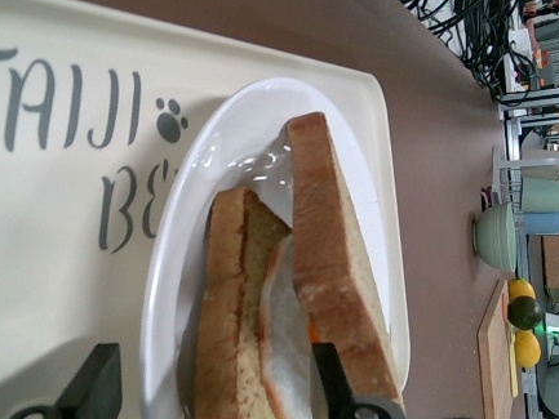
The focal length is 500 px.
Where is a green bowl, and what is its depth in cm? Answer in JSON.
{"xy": [493, 235], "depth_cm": 84.6}
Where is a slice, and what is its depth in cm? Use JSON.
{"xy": [336, 288], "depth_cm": 16.0}
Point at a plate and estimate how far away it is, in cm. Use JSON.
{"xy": [238, 151], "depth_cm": 23.4}
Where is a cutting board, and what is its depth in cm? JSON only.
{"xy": [498, 380], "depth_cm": 90.1}
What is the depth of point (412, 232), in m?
0.535
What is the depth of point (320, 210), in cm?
18.7
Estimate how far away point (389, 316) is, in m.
0.427
